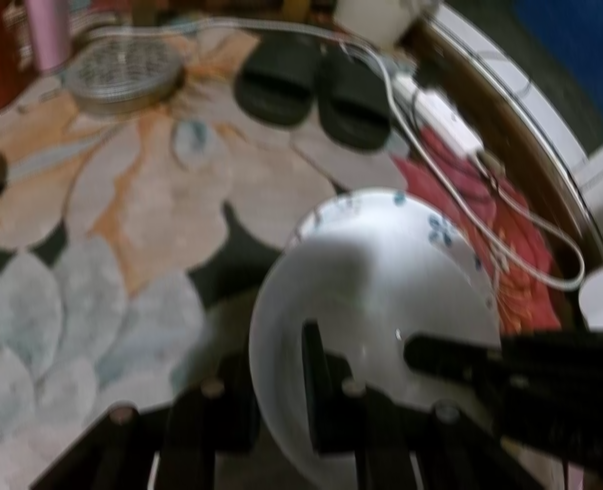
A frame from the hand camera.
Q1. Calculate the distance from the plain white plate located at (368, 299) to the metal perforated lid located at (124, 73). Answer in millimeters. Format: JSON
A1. {"estimate_mm": 316}

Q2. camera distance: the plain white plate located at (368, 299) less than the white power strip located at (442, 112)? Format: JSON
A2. {"estimate": true}

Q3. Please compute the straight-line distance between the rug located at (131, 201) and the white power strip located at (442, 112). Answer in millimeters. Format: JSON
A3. {"estimate_mm": 473}

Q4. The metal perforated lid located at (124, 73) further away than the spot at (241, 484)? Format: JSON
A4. {"estimate": true}

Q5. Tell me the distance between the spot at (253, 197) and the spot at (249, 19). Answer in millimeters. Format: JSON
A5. {"estimate_mm": 409}

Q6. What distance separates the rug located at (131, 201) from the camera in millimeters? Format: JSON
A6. {"estimate_mm": 226}

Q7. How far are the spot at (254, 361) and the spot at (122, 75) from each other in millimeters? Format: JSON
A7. {"estimate_mm": 312}

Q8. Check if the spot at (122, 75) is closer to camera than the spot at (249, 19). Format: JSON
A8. {"estimate": true}

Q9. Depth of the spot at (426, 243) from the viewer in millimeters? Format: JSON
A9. {"estimate_mm": 129}

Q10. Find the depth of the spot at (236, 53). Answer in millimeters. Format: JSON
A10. {"estimate_mm": 370}

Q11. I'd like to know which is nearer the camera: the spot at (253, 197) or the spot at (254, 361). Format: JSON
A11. {"estimate": "spot at (254, 361)"}

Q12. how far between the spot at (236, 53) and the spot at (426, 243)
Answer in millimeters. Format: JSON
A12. {"estimate_mm": 394}

